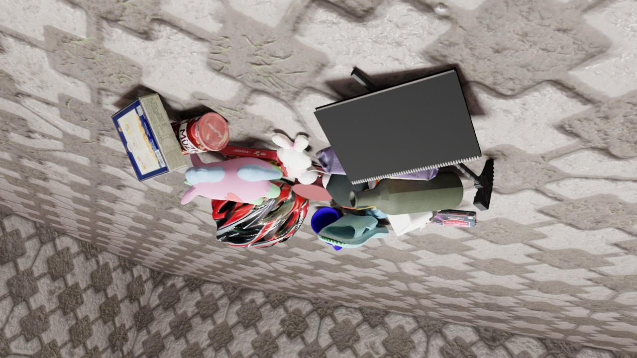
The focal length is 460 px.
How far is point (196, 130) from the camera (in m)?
0.841
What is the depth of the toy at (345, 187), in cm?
91.4
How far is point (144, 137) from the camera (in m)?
0.852
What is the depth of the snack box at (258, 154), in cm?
99.5
